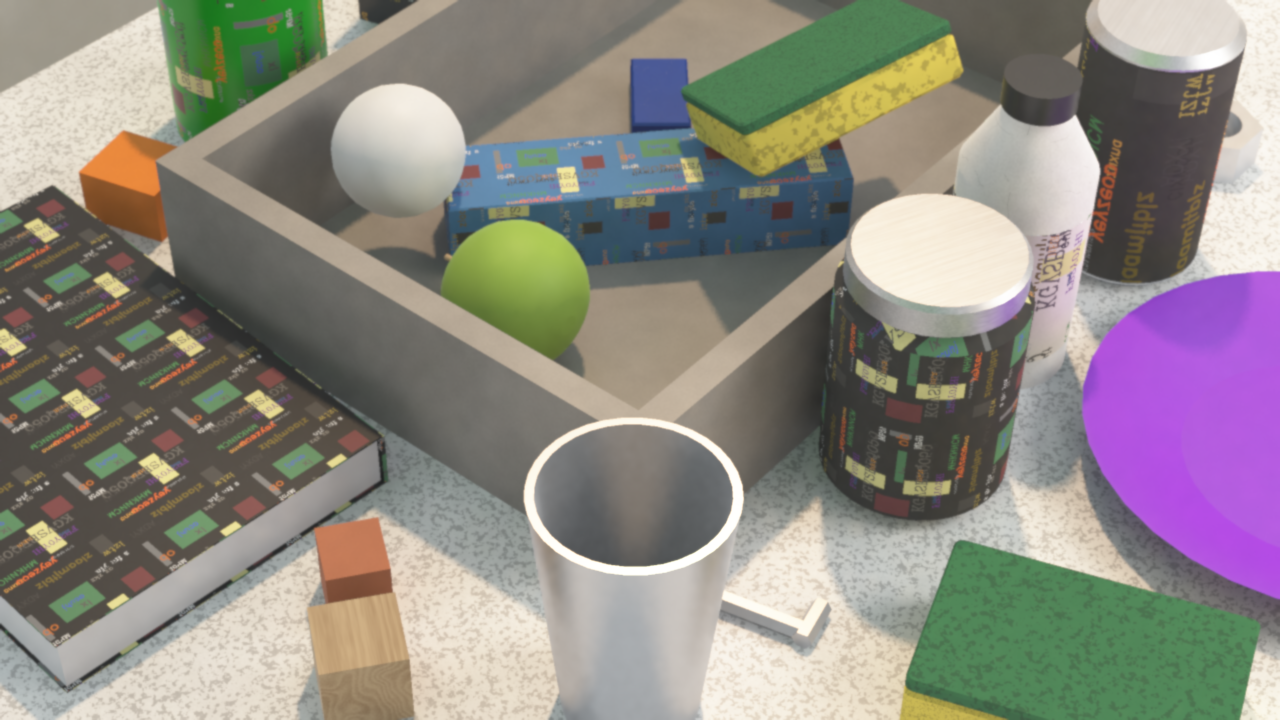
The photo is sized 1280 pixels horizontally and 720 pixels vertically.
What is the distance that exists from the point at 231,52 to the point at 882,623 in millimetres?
392

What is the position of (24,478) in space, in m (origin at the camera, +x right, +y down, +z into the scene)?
(-0.235, 0.045, 0.846)

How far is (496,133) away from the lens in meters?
1.05

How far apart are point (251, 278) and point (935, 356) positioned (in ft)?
0.95

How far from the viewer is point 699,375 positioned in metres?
0.82

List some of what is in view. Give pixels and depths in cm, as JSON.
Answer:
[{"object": "book", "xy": [143, 444], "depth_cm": 86.1}, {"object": "ball", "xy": [398, 150], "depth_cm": 91.6}]

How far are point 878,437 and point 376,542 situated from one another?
7.59 inches

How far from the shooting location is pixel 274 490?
843mm

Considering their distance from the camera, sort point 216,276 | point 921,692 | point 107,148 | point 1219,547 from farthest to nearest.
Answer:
point 107,148
point 216,276
point 1219,547
point 921,692

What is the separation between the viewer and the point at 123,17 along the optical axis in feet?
4.34

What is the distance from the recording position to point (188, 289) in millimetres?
929

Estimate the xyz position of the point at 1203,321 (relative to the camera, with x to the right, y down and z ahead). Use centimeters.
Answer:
(23.9, -1.6, 94.1)

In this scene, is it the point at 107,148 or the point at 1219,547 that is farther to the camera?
the point at 107,148

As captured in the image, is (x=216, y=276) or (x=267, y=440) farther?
(x=216, y=276)

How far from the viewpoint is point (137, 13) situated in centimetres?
133.1

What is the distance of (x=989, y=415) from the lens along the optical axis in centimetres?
83.5

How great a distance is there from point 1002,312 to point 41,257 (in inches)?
16.17

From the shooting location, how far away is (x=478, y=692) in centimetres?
80.6
